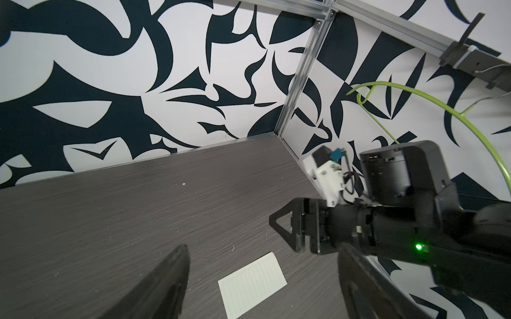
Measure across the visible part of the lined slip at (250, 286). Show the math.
Actual size ≈ 14.0 cm
Edges: (223, 301), (281, 270)
Size in the image = √((281 - 223)² + (301 - 270)²) = 66 px
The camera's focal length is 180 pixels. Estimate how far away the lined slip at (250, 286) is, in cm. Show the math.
Distance from the camera = focal length · actual size / size in the image = 180 · 14.0 / 66 = 38.2 cm
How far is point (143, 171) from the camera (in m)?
0.49
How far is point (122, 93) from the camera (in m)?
0.40
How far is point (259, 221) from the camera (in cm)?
49.0
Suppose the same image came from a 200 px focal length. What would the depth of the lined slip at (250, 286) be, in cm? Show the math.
Distance from the camera = focal length · actual size / size in the image = 200 · 14.0 / 66 = 42.4 cm
